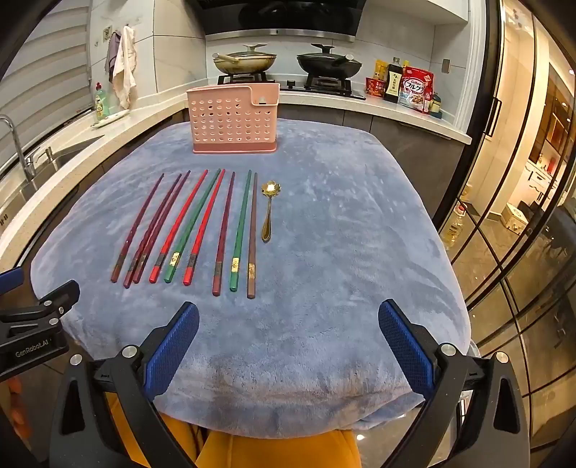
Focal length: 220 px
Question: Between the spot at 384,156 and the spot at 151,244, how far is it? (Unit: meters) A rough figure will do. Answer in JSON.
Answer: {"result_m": 0.52}

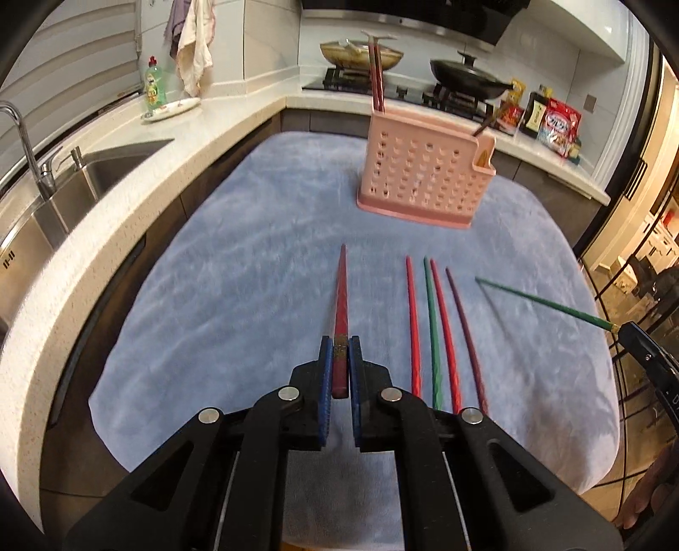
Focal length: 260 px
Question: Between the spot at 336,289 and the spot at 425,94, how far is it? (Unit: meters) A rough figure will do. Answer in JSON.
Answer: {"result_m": 0.82}

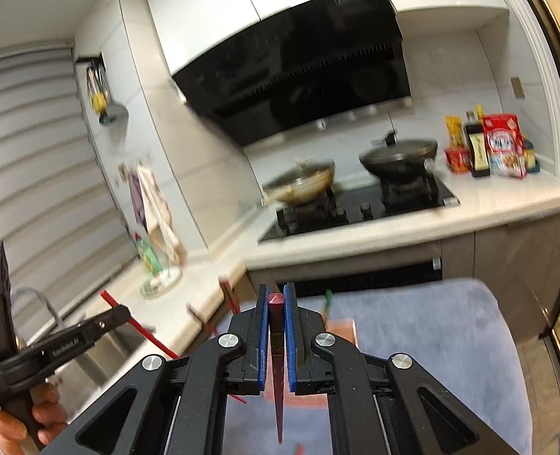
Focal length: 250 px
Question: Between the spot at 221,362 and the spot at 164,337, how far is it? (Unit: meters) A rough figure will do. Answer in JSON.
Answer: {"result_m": 0.64}

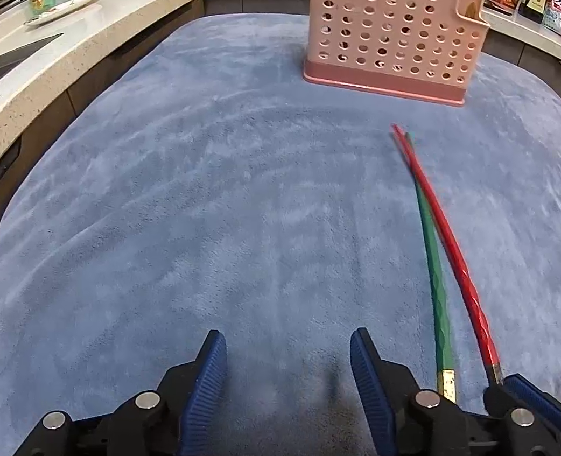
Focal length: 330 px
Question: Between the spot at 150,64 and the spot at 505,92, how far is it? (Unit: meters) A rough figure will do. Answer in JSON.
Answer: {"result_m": 0.49}

